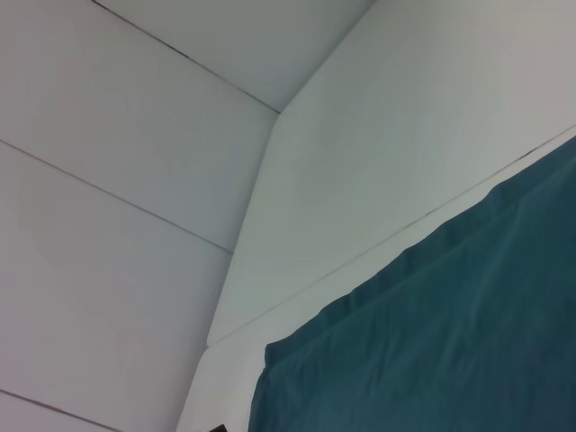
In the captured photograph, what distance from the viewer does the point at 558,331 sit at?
33.0 centimetres

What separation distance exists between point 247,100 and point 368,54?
401 mm

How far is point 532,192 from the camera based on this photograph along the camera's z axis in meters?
0.41

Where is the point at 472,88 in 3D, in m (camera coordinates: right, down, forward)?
(0.183, -0.133, 0.562)

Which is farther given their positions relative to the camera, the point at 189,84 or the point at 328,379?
the point at 189,84

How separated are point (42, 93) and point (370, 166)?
664mm

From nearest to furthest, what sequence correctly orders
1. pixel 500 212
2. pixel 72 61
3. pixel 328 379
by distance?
pixel 500 212 < pixel 328 379 < pixel 72 61

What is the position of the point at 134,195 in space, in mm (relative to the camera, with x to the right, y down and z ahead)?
(-304, -45, 1048)

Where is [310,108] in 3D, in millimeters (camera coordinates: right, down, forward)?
(35, -223, 1101)

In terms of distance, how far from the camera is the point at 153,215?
1.06m

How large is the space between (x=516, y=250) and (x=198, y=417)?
0.61 metres

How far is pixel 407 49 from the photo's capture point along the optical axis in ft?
2.55

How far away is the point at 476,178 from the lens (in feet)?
1.58

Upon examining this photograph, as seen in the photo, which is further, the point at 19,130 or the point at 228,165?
the point at 228,165

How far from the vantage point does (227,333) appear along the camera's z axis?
90.4 cm

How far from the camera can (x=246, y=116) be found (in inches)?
48.78

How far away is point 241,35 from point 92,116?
0.34m

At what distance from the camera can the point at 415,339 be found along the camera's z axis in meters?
0.45

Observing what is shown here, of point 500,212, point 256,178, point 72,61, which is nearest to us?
point 500,212

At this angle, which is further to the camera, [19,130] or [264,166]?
[264,166]

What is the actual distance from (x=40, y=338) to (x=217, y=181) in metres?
0.45

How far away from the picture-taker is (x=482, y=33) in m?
0.60

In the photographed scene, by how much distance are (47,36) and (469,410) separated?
1.02m
